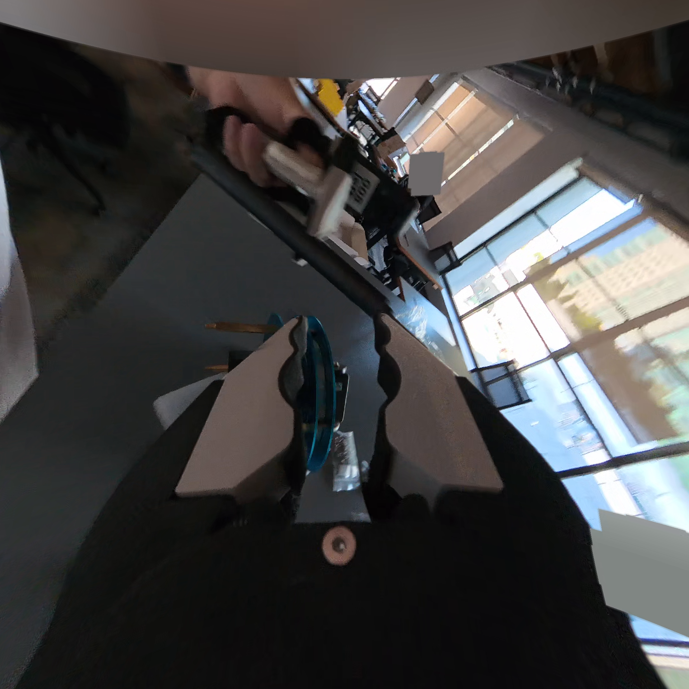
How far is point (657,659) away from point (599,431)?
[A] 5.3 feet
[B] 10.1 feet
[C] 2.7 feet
[A] 5.3 feet
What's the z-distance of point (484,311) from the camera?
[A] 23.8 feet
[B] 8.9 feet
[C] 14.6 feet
[C] 14.6 feet
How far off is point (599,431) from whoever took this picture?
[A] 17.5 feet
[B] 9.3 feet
[B] 9.3 feet
